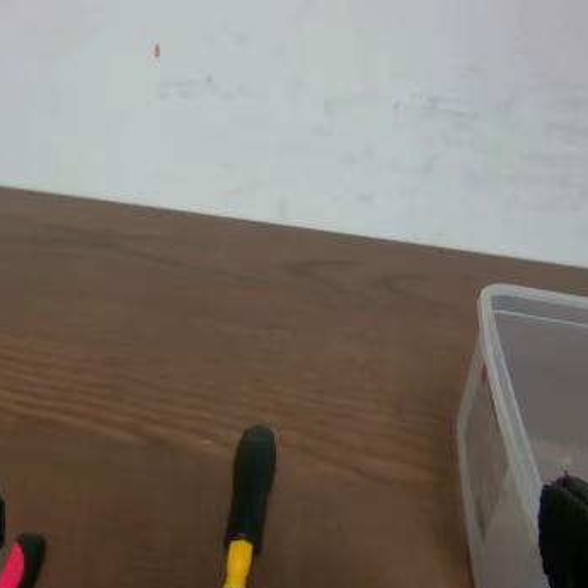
The lateral offset of the black-and-yellow screwdriver from the gripper fingertips is 10 millimetres to the left.
Along where the gripper points, the separation between its tips and the black-and-yellow screwdriver is 179 millimetres.
